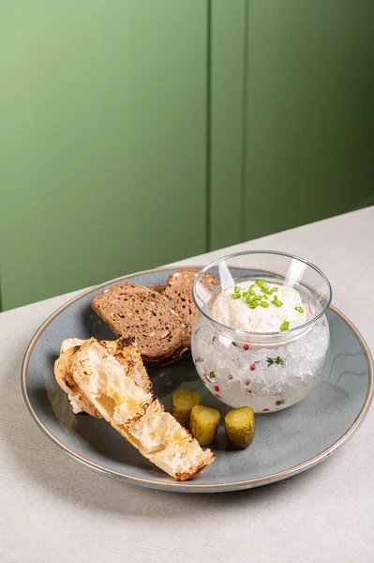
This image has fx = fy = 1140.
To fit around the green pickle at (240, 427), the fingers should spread 21 mm.
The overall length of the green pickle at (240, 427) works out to 30 mm.
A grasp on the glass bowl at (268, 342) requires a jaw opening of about 99 mm.
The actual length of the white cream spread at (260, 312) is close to 69 mm.
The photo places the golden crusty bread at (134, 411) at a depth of 785 mm.
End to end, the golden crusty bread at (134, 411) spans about 124 mm.
